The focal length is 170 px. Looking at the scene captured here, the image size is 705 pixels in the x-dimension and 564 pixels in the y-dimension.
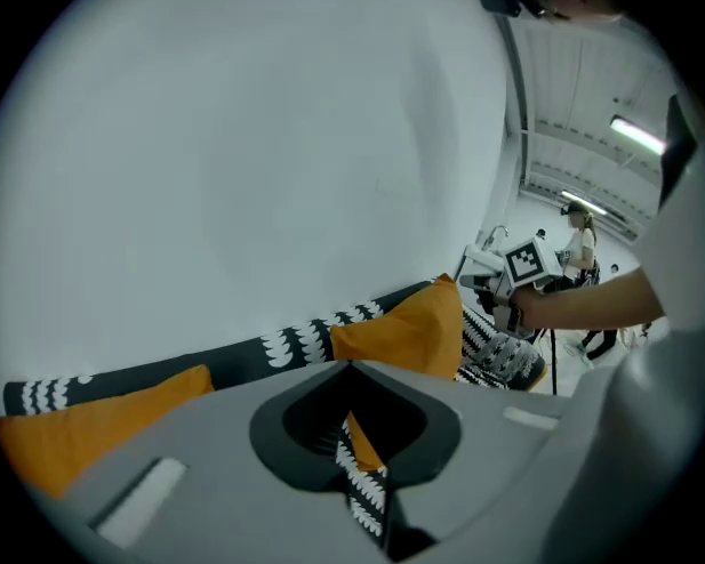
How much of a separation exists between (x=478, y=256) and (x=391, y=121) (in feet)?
3.25

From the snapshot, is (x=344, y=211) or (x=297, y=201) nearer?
(x=297, y=201)

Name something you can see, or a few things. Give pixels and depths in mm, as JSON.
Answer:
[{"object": "pale wall", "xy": [242, 161], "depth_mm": 180}, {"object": "dark backrest", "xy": [218, 359], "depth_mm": 232}]

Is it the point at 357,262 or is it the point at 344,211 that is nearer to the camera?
the point at 344,211

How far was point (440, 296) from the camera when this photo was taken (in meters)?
0.40

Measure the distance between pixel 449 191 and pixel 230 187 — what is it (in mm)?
657

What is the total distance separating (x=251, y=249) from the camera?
0.24 meters

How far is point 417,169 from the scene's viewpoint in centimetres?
38.7

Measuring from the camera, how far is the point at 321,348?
0.34 m

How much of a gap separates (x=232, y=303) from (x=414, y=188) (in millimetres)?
488

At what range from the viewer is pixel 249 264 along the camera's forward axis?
0.823 feet

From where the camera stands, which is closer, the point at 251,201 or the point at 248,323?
the point at 251,201

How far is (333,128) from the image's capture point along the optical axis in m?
0.23

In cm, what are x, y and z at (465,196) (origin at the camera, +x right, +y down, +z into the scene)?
(49.8, -37.5, 63.3)

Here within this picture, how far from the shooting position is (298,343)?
31.7 cm

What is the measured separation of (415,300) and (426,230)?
0.974 ft

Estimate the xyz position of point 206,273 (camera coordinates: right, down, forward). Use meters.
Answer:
(-0.216, -0.012, 0.211)

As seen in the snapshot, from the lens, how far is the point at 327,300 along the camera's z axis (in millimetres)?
391
